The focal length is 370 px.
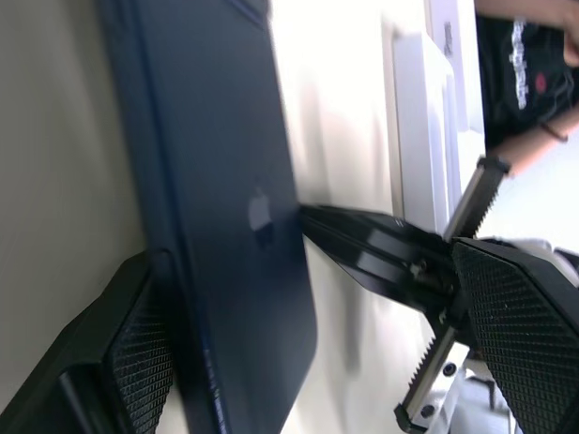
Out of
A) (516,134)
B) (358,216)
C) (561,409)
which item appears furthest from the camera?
(516,134)

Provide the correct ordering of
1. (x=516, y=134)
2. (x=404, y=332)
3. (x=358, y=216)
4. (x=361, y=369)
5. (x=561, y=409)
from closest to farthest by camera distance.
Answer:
1. (x=561, y=409)
2. (x=358, y=216)
3. (x=361, y=369)
4. (x=404, y=332)
5. (x=516, y=134)

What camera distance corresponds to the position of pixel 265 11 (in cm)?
11.9

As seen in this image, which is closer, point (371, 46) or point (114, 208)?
point (114, 208)

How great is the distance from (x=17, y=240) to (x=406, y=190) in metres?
0.232

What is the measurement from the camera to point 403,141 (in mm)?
252

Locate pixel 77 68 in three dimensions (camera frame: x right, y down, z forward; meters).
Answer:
(-0.043, -0.030, 0.074)

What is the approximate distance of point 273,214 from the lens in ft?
0.372

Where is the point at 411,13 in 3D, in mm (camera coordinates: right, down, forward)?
(92, -154, 275)

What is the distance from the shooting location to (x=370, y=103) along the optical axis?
0.208m

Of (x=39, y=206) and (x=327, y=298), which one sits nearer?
(x=39, y=206)

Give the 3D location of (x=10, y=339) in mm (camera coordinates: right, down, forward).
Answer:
(-50, 22, 65)

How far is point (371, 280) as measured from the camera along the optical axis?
0.146 meters

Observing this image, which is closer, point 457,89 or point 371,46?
point 371,46

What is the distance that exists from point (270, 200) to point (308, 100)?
0.059 m

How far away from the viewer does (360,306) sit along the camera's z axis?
7.55 inches

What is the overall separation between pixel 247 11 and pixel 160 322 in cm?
9.0

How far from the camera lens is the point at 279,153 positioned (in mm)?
120

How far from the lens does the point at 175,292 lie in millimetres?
70

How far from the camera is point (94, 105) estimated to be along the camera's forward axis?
0.077m

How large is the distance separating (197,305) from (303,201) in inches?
3.34

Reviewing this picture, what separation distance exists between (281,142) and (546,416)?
0.319ft

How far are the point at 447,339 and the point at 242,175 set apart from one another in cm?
10.8
